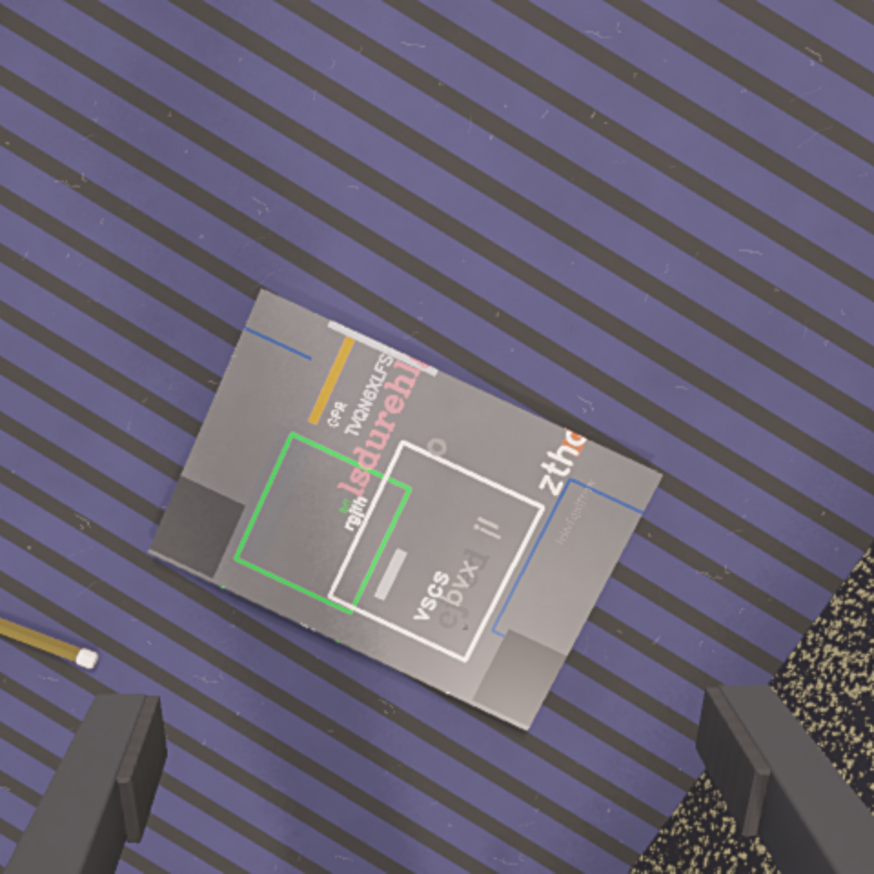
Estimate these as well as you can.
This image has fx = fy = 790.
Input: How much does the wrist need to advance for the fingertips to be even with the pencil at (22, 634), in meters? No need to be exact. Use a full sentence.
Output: Projected onto the approach axis, the distance from the fingertips to the pencil at (22, 634) comes to 0.26 meters.
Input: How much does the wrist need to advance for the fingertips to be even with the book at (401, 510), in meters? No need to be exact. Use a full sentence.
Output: Projected onto the approach axis, the distance from the fingertips to the book at (401, 510) comes to 0.26 meters.
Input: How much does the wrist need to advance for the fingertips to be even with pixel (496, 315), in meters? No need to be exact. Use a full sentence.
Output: Projected onto the approach axis, the distance from the fingertips to pixel (496, 315) comes to 0.29 meters.
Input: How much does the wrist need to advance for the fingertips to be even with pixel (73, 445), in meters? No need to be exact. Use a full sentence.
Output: Projected onto the approach axis, the distance from the fingertips to pixel (73, 445) comes to 0.29 meters.
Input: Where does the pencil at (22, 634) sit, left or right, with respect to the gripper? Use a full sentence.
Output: Relative to my fingers, the pencil at (22, 634) is on my left.
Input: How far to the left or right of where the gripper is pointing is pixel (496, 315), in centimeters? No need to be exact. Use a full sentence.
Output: The lateral shift required before the jaws line up with pixel (496, 315) is 6 centimeters right.
